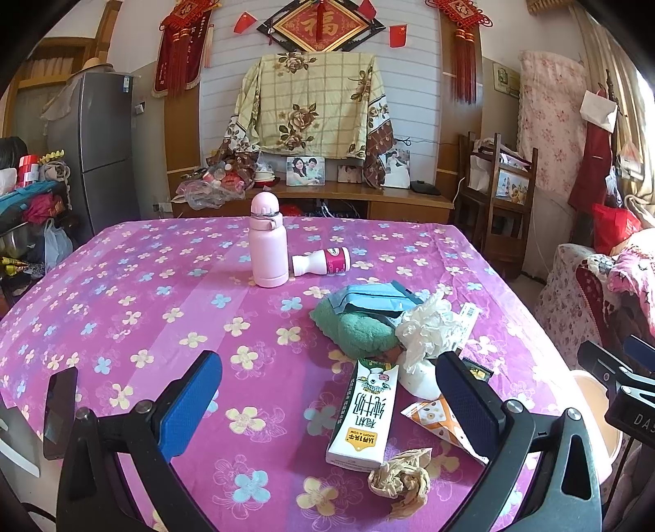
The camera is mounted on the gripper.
For the green cloth, the width is 0.054 meters.
Lengthwise, the small white bottle at pixel (x=333, y=259) comes in at around 0.109 meters.
The milk carton has a depth from the camera of 0.181 meters.
The distance from the camera to the pink bottle at pixel (x=267, y=237) is 0.404 meters.
